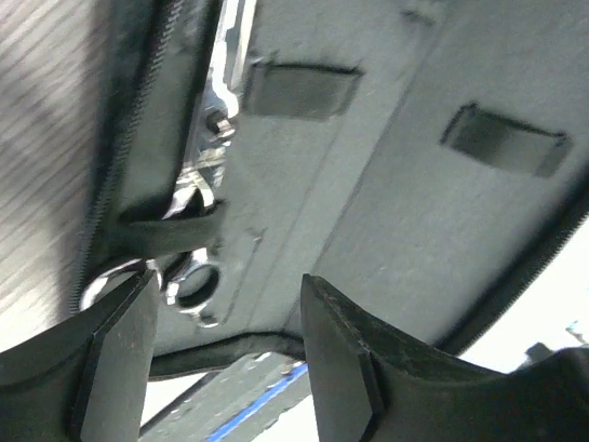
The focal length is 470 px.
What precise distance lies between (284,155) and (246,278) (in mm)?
60

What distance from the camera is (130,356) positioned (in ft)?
0.342

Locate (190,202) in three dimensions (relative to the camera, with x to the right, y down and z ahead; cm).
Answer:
(-3.4, -0.6, 14.9)

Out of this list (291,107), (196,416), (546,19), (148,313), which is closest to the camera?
(148,313)

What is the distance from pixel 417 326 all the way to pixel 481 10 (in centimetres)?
16.3

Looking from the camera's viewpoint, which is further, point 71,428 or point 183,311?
point 183,311

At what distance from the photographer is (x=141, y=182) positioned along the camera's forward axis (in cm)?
13.4

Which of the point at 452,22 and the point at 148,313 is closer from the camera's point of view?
the point at 148,313

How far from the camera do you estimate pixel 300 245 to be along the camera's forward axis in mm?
203

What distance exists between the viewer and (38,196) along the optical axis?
0.122 metres

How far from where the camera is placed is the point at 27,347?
0.077 metres

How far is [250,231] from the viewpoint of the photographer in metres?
0.177

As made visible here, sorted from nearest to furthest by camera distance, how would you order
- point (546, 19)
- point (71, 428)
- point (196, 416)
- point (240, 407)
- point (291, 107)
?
point (71, 428) → point (291, 107) → point (546, 19) → point (196, 416) → point (240, 407)

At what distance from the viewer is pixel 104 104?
11.6cm

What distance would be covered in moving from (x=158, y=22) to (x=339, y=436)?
0.100m

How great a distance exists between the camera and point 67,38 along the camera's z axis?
0.334 ft

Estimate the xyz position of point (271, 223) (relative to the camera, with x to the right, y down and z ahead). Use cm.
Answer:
(-0.9, 0.1, 18.2)

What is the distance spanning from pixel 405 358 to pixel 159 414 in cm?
20.2

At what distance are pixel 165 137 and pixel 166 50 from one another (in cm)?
2.6

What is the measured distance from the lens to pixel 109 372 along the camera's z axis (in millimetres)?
86

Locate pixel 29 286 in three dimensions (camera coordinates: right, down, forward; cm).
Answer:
(-8.5, 2.1, 14.0)

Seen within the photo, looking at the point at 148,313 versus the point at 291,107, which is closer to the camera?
the point at 148,313
